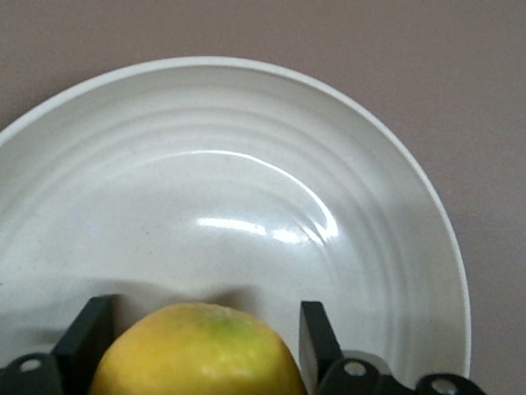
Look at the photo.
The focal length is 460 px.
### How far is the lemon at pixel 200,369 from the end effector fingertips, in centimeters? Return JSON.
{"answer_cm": 5}

